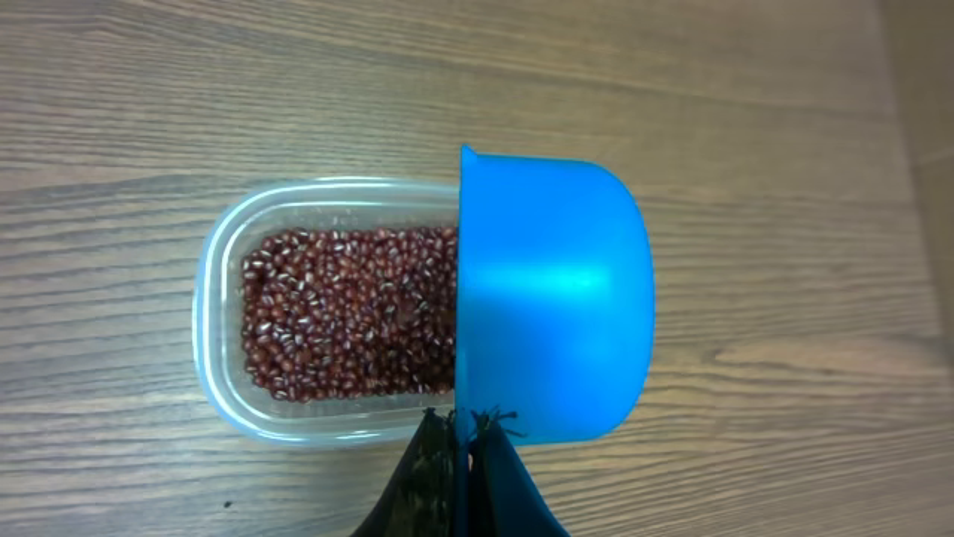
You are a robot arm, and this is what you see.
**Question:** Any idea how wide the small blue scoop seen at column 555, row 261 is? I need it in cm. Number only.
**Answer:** 4.5

